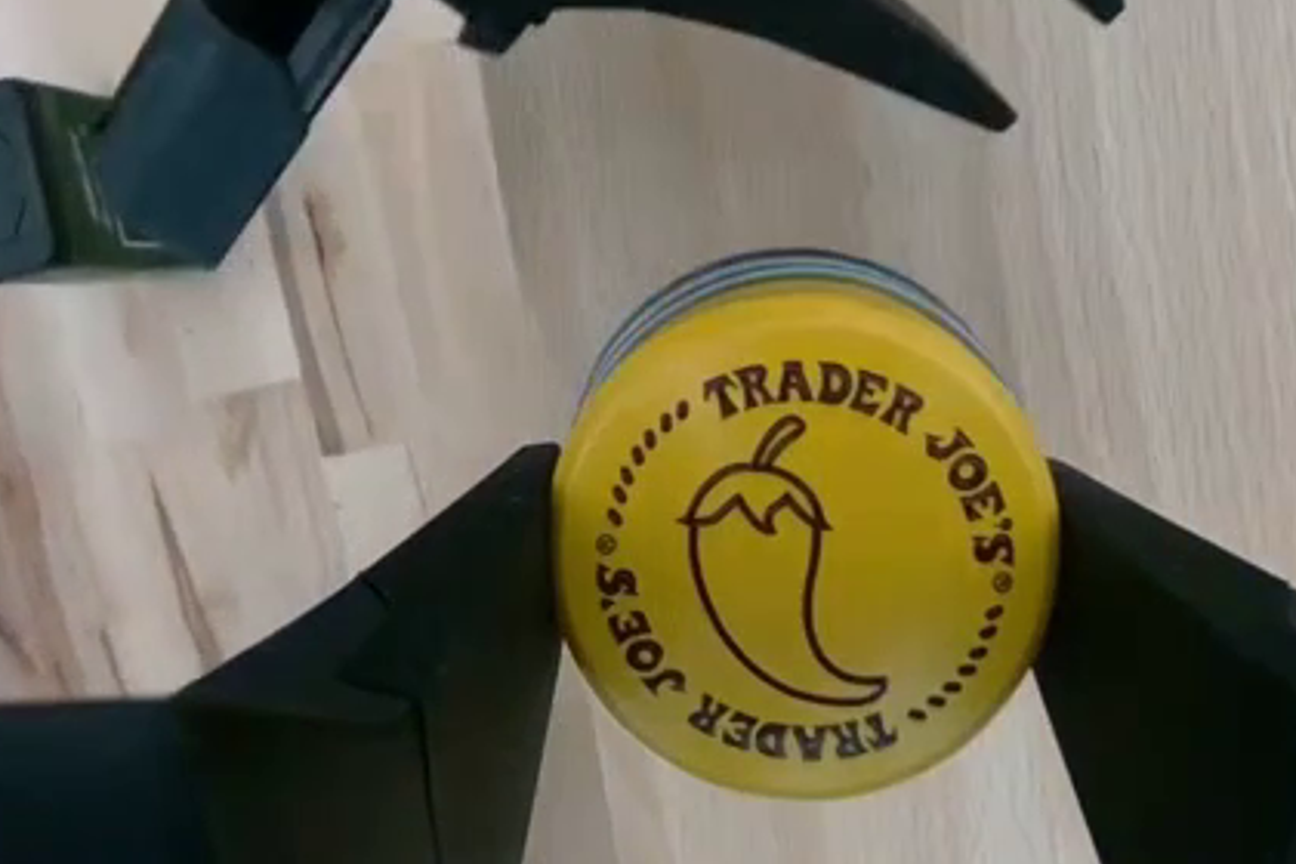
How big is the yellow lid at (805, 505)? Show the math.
Actual size ≈ 4.9 cm
Endpoints: (805, 282), (805, 794)
Apparent size = 794 − 282 = 512 px
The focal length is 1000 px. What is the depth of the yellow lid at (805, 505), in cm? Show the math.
Distance from the camera = focal length × actual size / apparent size = 1000 × 4.9 / 512 = 9.6 cm
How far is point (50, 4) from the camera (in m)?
0.373
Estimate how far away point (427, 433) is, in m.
0.371
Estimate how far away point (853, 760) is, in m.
0.093
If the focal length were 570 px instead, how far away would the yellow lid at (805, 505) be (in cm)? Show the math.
Distance from the camera = focal length × actual size / apparent size = 570 × 4.9 / 512 = 5.5 cm
